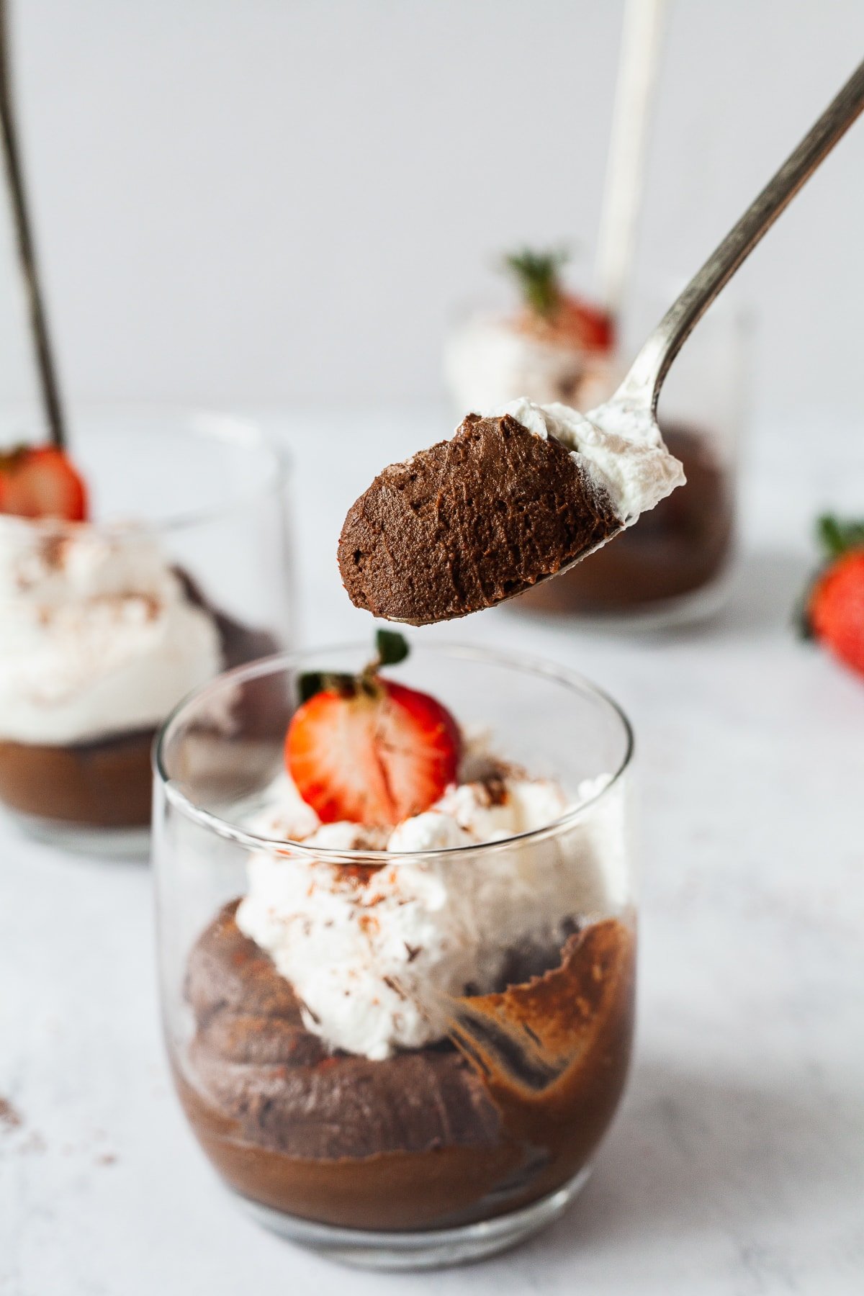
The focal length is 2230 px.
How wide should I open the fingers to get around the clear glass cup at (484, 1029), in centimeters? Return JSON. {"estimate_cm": 7.5}
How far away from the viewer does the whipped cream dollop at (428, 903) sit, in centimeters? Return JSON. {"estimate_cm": 34.3}
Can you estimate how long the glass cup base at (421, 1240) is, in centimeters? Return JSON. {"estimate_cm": 5.1}
